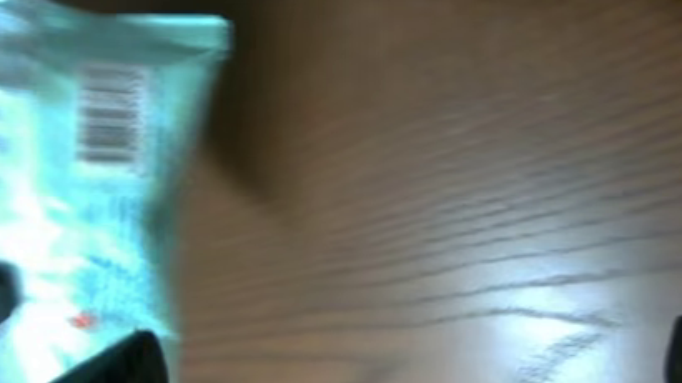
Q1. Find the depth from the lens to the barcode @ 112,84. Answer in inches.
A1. The barcode @ 112,84 sits 4.9 in from the camera.

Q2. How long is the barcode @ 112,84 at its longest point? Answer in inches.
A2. Measured along its longest side, the barcode @ 112,84 is about 0.9 in.

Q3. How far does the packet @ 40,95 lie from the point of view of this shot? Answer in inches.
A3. The distance from the camera to the packet @ 40,95 is 4.7 in.

